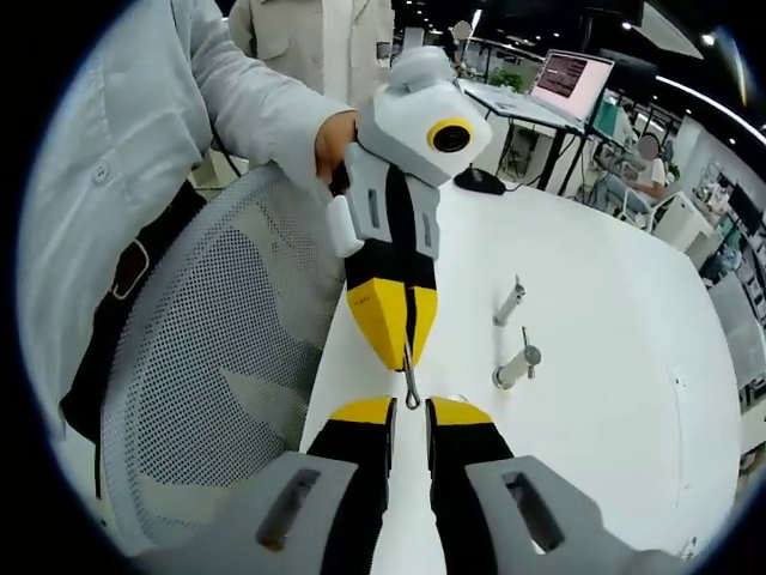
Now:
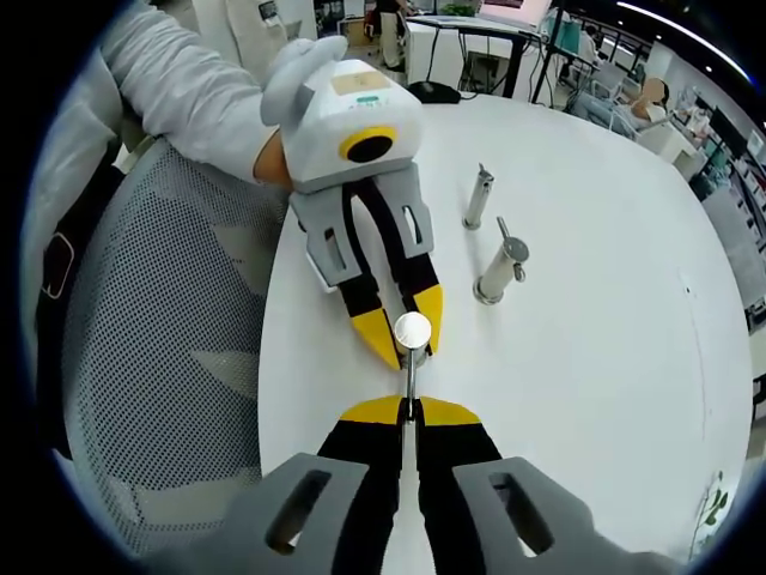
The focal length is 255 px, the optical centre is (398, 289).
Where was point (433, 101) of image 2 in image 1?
[481, 190]
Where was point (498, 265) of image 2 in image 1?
[516, 363]
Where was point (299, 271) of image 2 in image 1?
[351, 335]
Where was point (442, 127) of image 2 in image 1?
[485, 219]
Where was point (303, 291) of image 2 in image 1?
[352, 354]
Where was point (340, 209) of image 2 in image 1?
moved
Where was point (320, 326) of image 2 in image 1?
[364, 386]
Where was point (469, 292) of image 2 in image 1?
[489, 377]
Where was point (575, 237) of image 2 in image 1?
[581, 337]
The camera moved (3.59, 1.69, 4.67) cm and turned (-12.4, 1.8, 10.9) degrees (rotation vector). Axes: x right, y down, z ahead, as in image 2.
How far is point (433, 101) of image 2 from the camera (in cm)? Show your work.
In image 1: (481, 190)
Lens distortion: too large to triangulate
Estimated depth: about 36.0 cm
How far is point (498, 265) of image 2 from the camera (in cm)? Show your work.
In image 1: (516, 363)
Lens distortion: too large to triangulate
Estimated depth: about 16.4 cm
